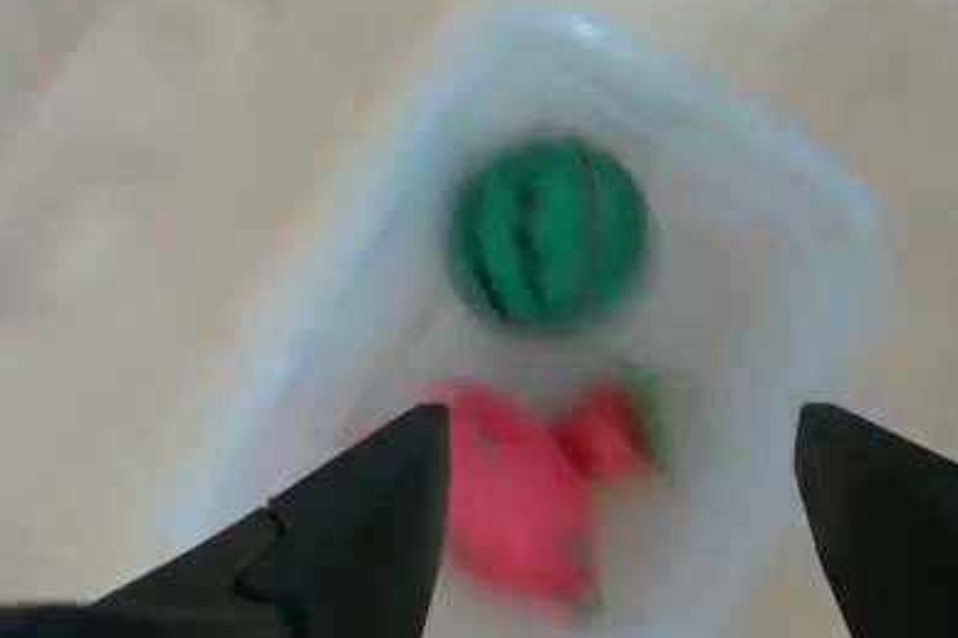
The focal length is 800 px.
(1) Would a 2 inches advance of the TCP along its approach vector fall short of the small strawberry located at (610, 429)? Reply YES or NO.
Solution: YES
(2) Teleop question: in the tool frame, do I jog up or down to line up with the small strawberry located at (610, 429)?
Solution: down
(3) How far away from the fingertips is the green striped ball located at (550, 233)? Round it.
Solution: 11 centimeters
